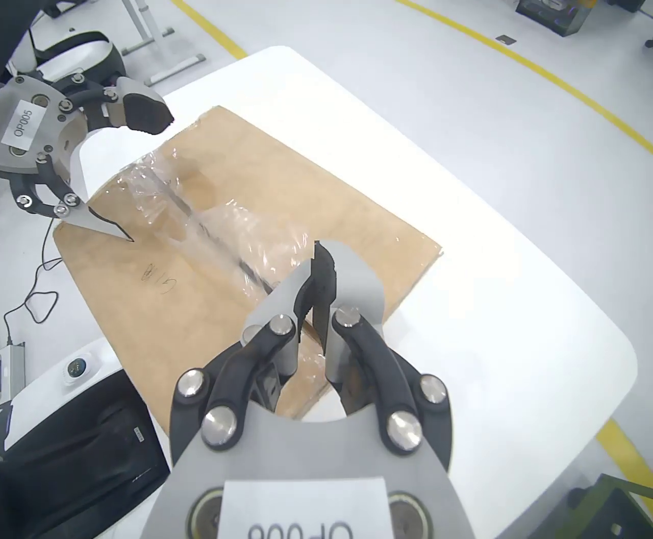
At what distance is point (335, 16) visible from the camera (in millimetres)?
1838

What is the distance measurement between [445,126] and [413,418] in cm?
165.2

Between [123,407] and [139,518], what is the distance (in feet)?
0.915

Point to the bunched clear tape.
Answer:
(225, 230)

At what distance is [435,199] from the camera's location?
40.1 centimetres

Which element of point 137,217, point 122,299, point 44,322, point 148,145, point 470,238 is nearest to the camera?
point 122,299

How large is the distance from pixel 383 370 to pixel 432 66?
2.115 meters

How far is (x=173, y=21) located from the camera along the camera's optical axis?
2021 millimetres

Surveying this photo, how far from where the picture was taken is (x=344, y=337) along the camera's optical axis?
0.081 m

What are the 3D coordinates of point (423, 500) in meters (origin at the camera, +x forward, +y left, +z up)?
(0.046, -0.023, -0.048)

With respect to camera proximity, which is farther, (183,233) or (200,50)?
(200,50)

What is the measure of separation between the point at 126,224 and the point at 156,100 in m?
0.120

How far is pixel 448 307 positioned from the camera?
333 mm

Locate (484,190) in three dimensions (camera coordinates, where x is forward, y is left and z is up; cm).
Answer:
(114.1, -84.0, 35.7)

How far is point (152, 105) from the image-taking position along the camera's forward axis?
20.2 cm

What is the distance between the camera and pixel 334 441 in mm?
56

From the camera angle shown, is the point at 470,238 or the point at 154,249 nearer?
the point at 154,249

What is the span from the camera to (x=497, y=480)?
0.831 ft
